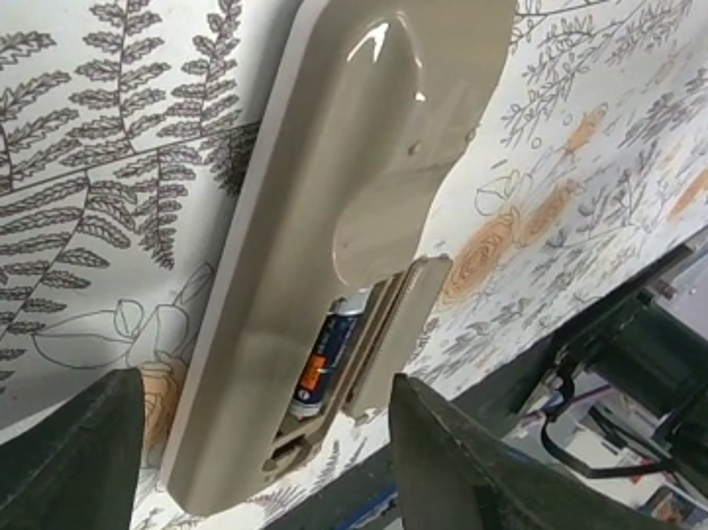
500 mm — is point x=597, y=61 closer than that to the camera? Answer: Yes.
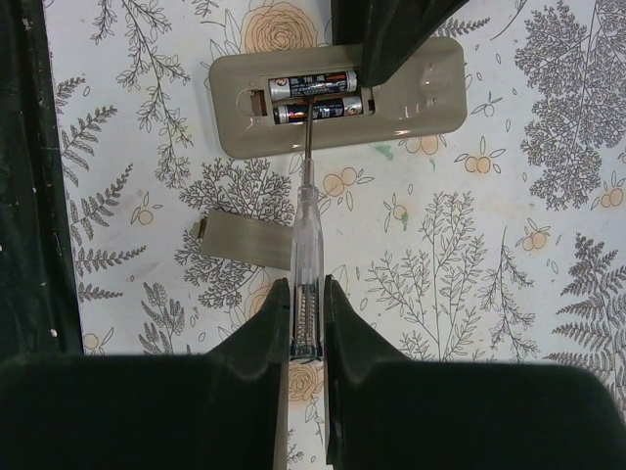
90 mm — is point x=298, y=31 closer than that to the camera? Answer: No.
